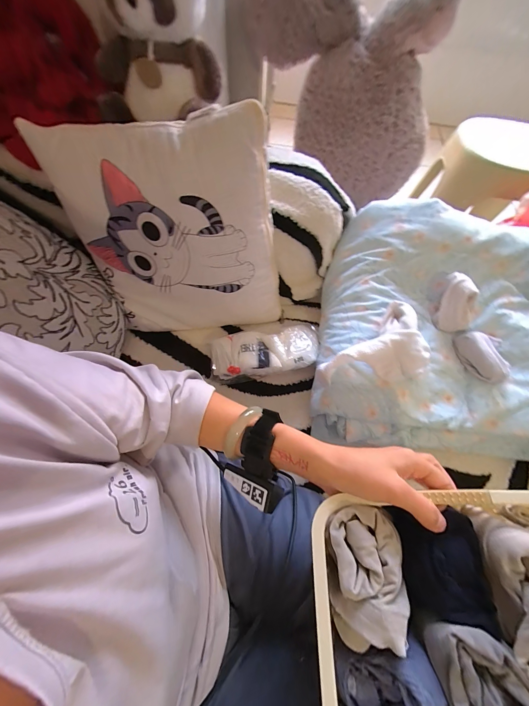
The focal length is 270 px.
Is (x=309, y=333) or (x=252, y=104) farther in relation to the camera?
(x=309, y=333)

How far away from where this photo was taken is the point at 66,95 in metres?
0.44

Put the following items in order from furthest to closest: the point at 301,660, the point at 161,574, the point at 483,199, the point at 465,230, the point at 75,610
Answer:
1. the point at 483,199
2. the point at 465,230
3. the point at 301,660
4. the point at 161,574
5. the point at 75,610

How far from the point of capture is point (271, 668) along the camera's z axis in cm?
30.8

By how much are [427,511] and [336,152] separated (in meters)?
0.73

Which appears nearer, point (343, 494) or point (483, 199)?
point (343, 494)

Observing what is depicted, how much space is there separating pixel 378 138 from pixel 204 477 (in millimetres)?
789

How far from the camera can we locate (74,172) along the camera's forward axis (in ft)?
1.39

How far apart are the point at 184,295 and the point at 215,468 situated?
12.08 inches

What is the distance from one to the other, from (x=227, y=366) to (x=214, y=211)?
0.26 metres

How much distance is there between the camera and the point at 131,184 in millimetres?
376

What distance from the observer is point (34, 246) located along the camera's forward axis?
0.42 meters

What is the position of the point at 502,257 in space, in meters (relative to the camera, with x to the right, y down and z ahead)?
(0.435, -0.174, 0.493)

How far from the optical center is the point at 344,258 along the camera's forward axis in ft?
1.74

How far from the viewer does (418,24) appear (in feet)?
1.72

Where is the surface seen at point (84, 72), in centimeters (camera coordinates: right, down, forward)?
(-28.9, -45.0, 43.2)

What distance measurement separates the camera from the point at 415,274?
19.54 inches

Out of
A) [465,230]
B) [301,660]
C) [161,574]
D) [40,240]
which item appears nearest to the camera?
[161,574]

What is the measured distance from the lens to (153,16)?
34.5 centimetres

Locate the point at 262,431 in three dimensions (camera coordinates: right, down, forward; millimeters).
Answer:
(-2, 86, 296)

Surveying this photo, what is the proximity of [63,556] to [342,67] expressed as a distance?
867mm

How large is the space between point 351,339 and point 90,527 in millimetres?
419

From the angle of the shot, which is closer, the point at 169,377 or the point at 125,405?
the point at 125,405
